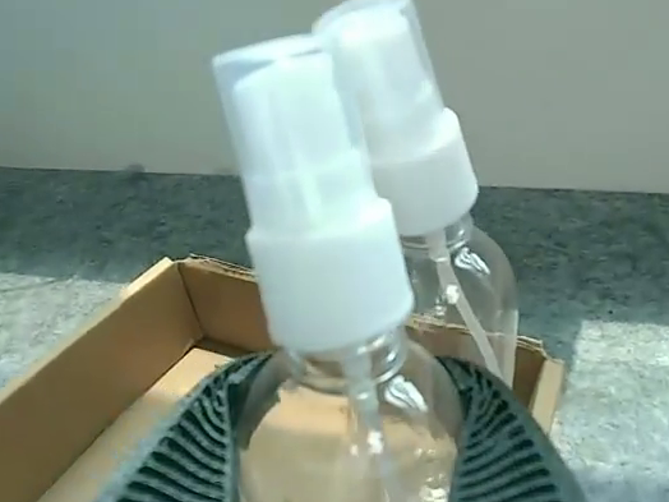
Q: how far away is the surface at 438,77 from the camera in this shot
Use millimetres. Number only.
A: 307
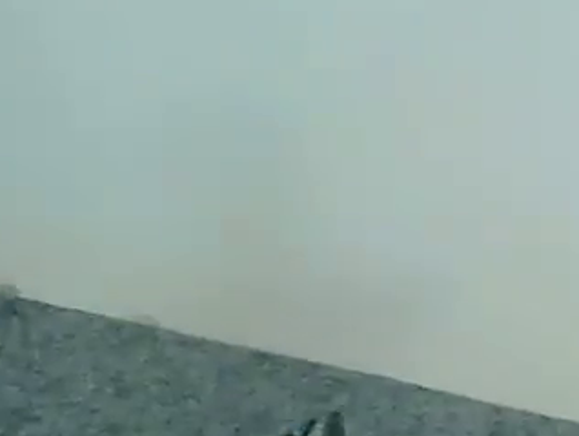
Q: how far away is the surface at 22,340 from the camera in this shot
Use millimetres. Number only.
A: 350
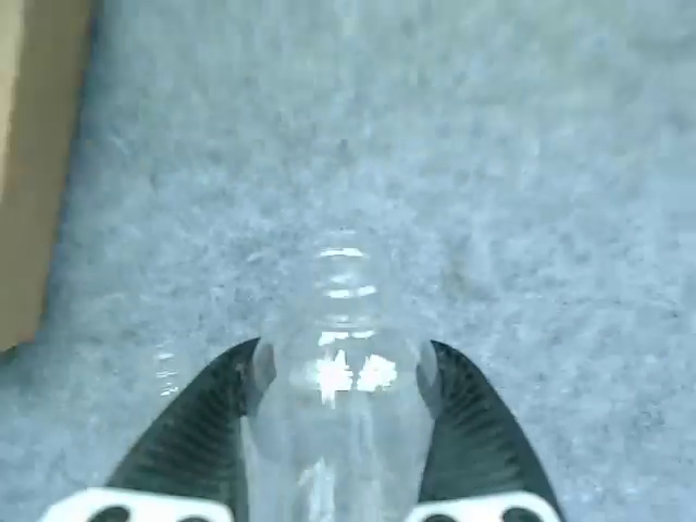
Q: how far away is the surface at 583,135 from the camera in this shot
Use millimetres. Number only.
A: 193
